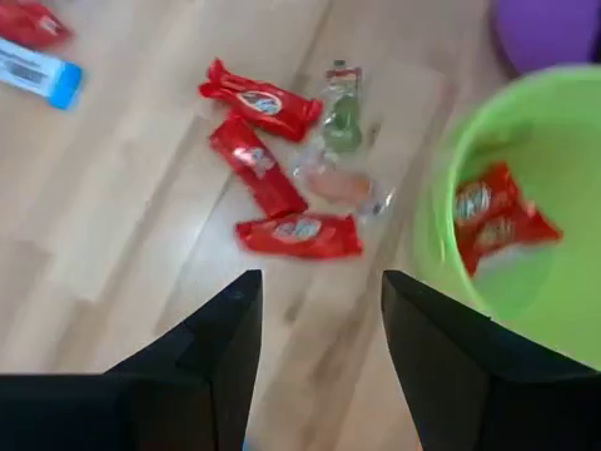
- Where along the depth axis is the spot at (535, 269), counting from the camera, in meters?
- Around 0.283 m
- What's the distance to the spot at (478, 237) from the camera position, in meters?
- Around 0.280 m
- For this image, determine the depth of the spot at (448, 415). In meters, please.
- Around 0.075 m
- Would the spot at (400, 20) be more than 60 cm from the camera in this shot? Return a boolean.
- False
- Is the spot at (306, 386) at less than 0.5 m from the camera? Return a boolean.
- True
